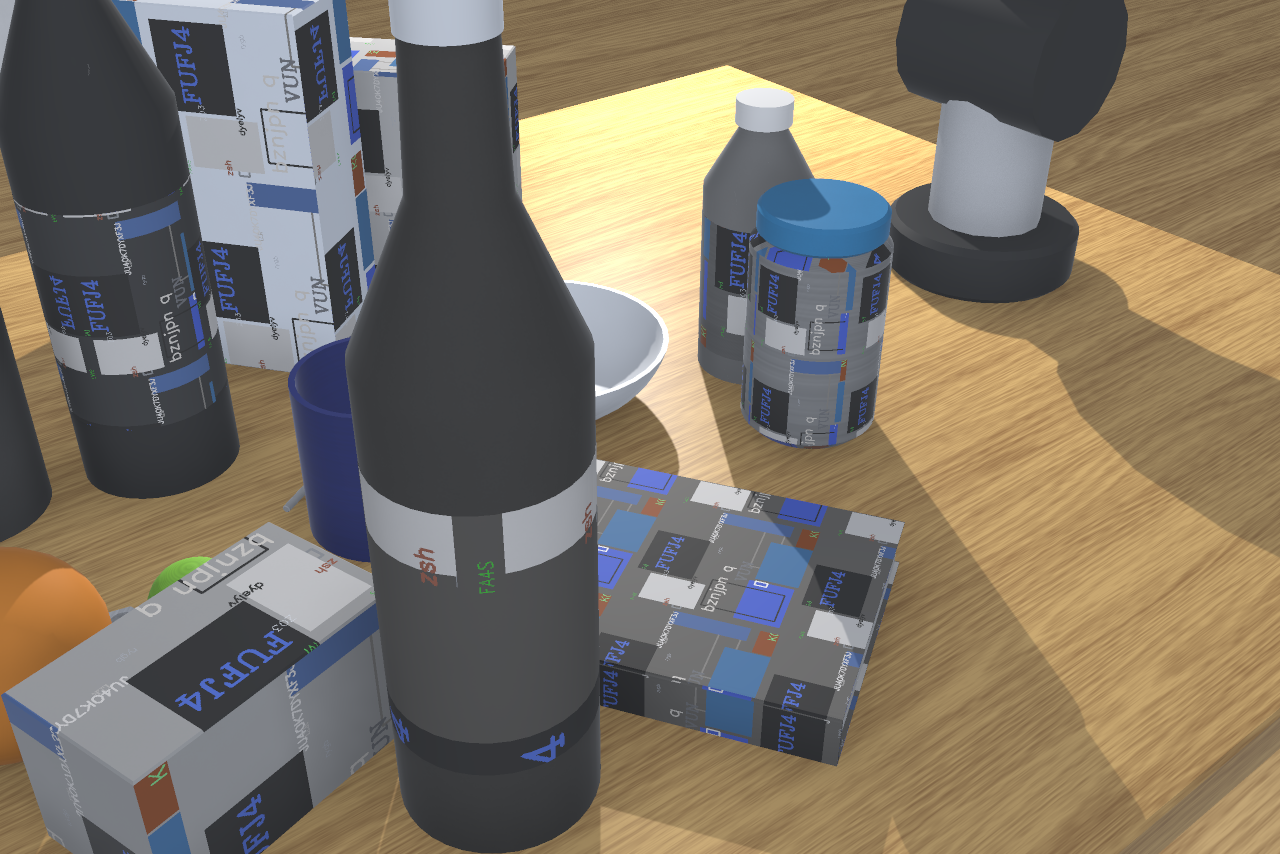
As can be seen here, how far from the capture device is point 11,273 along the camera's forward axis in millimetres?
870

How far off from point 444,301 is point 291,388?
244 mm

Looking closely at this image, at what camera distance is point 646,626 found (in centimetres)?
55.4

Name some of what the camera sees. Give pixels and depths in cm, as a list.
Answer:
- jar (815,311): 65.6 cm

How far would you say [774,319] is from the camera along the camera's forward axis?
0.668 metres

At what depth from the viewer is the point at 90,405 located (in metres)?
0.640

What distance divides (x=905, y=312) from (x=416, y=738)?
0.470 m

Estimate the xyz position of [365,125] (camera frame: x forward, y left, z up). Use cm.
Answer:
(75.6, 15.2, 16.7)

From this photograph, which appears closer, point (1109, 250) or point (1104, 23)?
point (1104, 23)

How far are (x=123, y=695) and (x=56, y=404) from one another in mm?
336

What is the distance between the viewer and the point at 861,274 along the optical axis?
0.649 metres

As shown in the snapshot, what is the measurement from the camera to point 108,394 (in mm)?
634

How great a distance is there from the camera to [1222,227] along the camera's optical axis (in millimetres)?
3169

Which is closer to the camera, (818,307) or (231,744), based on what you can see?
(231,744)

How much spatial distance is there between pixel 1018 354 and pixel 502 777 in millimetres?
449

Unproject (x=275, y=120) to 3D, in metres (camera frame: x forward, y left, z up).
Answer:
(0.684, 0.183, 0.154)

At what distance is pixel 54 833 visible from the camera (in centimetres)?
48.7

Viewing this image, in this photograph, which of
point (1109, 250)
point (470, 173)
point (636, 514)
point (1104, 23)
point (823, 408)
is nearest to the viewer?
point (470, 173)
